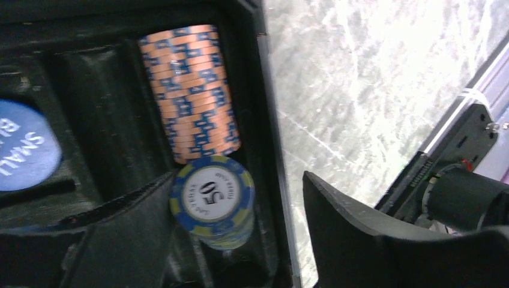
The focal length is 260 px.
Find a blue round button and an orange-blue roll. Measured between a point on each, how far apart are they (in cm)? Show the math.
Blue round button: pixel (24, 144), depth ≈ 13.4 cm
Orange-blue roll: pixel (192, 90), depth ≈ 12.8 cm
Offset in the image plane ≈ 9.4 cm
Depth offset = 13.4 - 12.8 = 0.6 cm
Total distance = √(offset in the image plane² + depth offset²) = √(9.4² + 0.6²) = 9.4 cm
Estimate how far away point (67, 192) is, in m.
0.143
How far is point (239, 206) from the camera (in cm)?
12.6
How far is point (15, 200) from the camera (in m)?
0.140
